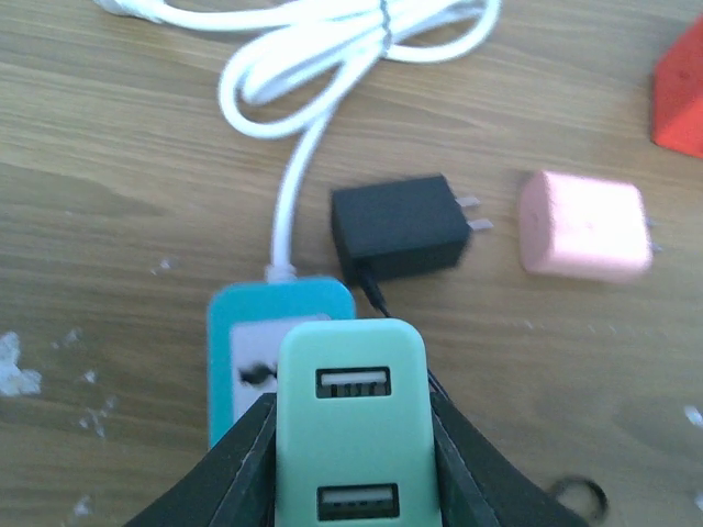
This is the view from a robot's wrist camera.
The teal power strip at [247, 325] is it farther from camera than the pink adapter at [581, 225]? no
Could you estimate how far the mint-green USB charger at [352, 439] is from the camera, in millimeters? The mint-green USB charger at [352, 439] sits about 72 millimeters away.
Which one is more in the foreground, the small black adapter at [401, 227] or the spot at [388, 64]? Going with the small black adapter at [401, 227].
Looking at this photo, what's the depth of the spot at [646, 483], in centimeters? 16.4 centimeters, roughly.
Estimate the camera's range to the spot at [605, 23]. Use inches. That's 10.3 inches.
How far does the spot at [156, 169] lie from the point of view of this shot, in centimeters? It's 19.4 centimeters away.
